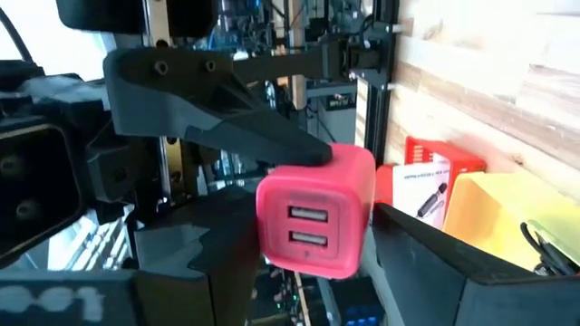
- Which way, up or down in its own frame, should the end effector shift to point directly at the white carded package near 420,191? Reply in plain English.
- For pointing at the white carded package near 420,191, the required vertical shift in the gripper frame is down.
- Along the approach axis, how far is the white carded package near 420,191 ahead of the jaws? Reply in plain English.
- Along the gripper's pointing direction, the white carded package near 420,191 lies ahead of the fingertips by 27.0 centimeters.
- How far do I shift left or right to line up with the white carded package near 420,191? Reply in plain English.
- Laterally, the white carded package near 420,191 lies away from the gripper tips by 16.5 centimeters right.
